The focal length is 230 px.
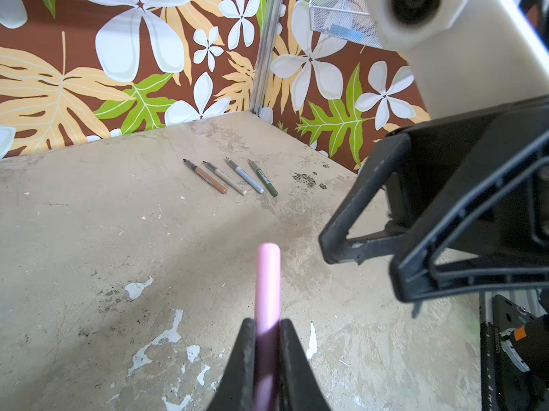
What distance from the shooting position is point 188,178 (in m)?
0.435

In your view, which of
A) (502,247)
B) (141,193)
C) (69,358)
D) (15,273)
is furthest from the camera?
(141,193)

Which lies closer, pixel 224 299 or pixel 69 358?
pixel 69 358

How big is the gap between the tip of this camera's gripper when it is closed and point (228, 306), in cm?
20.6

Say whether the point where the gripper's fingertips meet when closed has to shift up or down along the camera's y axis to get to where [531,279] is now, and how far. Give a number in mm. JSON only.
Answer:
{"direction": "up", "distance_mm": 24}

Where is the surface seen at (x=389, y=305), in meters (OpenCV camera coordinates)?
(0.169, 0.138, 0.348)

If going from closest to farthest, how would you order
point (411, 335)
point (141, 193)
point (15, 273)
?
point (15, 273)
point (411, 335)
point (141, 193)

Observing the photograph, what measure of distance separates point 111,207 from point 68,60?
263 mm

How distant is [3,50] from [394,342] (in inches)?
26.49

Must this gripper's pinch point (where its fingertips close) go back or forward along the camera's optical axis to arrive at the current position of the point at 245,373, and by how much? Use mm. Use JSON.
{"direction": "back", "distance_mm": 28}

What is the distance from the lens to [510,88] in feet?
0.346

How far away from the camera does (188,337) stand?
0.248 m

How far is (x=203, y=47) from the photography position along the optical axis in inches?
22.22

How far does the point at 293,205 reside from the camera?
0.457m

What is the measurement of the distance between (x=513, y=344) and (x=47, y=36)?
81.0 cm

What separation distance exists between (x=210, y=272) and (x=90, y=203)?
0.212 metres

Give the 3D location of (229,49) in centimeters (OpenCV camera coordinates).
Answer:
(-12.6, -40.0, 62.6)

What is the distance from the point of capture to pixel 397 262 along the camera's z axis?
78 mm

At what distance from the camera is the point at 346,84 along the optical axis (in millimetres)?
625

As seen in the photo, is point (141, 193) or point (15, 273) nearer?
point (15, 273)

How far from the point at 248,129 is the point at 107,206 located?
0.419 meters

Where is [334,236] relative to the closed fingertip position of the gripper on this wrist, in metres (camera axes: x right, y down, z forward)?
(0.033, -0.036, 0.020)

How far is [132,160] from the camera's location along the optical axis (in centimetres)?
43.1

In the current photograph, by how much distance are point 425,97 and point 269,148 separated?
0.493 metres

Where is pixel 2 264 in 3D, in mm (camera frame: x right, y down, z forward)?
(-306, 63, 248)

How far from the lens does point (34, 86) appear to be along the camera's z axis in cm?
36.6

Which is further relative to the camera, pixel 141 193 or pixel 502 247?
pixel 141 193
